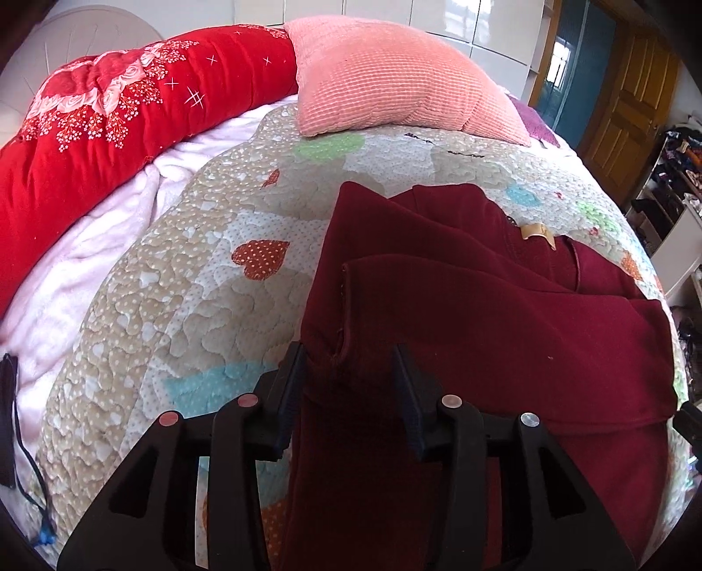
Given the pink pillow near (395, 75) and the heart-patterned quilt near (176, 308), the farther one from the lens is the pink pillow.
Looking through the camera, the dark red garment near (474, 334) is about 13.6 cm away.
How much farther the point at (229, 188) is than the point at (262, 437) from the camera: 18.5 cm.
When the point at (345, 90) and the tan label near (538, 231) are compared by distance to the camera, the closer is the tan label near (538, 231).
Looking through the camera, the point at (195, 134) is about 34.0 cm away.
The distance separating the tan label near (538, 231) and the point at (382, 353) is roughly 21.8 cm.
